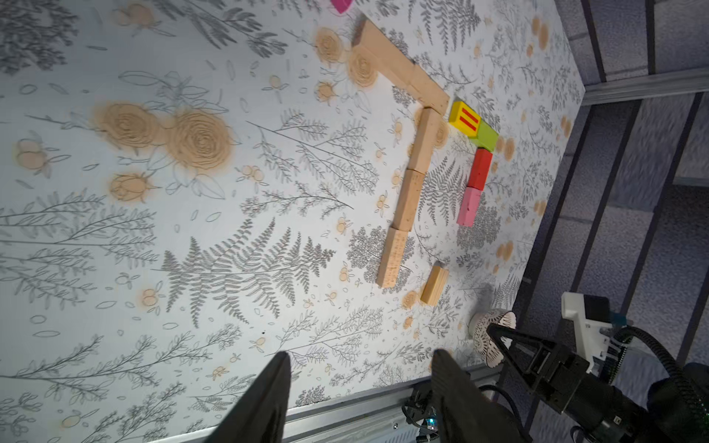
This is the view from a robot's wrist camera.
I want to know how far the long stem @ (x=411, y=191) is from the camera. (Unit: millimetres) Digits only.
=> 322
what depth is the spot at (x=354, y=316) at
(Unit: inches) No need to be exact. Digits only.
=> 13
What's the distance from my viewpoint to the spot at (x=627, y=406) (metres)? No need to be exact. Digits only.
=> 0.27
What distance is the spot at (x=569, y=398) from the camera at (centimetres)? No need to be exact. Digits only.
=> 27
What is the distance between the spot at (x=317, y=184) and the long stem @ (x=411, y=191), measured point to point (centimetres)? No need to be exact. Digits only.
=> 13
